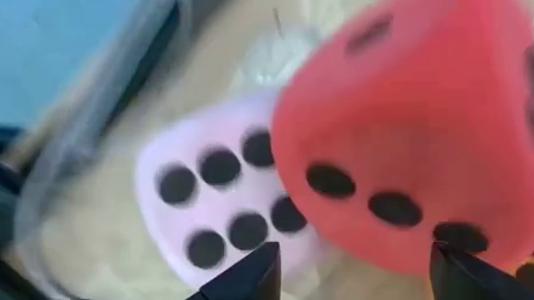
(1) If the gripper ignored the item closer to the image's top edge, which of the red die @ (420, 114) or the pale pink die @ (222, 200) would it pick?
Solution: the pale pink die
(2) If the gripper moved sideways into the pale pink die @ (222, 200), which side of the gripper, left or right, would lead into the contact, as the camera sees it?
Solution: left
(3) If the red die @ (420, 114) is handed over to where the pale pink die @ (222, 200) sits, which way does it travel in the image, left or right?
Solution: left
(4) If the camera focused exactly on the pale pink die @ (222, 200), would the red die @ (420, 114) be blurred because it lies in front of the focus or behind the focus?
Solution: in front of the focus
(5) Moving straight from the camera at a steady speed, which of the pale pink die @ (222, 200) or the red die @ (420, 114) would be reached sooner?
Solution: the red die
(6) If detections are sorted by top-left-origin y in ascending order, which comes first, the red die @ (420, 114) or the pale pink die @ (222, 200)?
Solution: the red die
